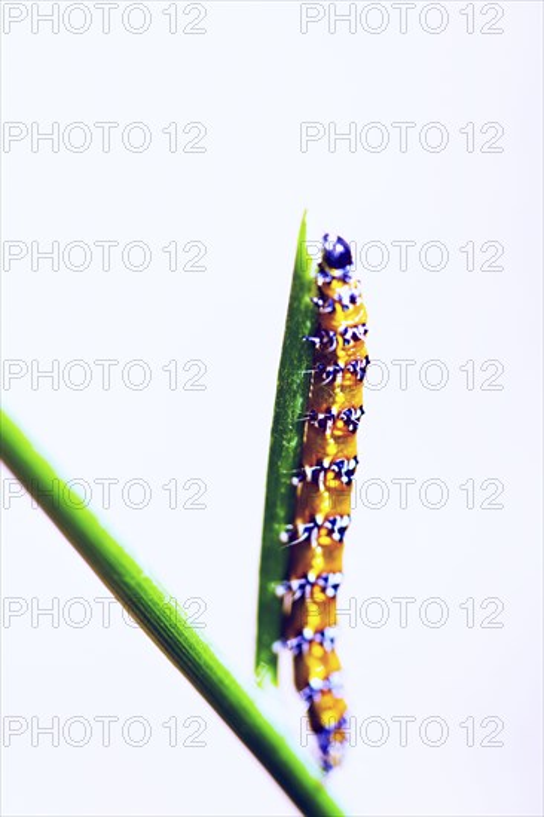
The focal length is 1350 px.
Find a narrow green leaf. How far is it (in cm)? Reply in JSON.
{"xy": [283, 453], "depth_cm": 7.4}
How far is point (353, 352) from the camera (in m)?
0.082
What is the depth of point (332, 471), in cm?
8.6
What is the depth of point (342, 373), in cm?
8.2
